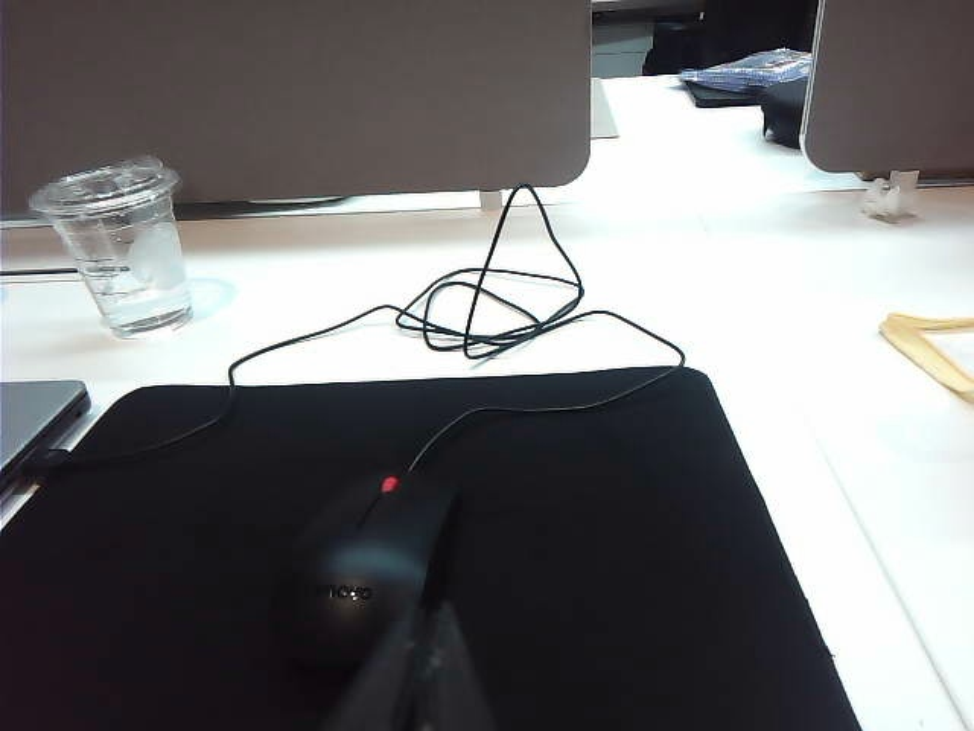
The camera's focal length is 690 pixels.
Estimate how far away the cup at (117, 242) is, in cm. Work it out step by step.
Physical size ≈ 11.9 cm
Endpoints: (98, 169), (141, 332)
Apparent size = √((141 - 98)² + (332 - 169)²) = 169 px
Distance = focal length · physical size / apparent size = 690 · 11.9 / 169 = 48.6 cm
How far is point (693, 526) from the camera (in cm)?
30.6
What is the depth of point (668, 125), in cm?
97.5
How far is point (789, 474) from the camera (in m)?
0.337
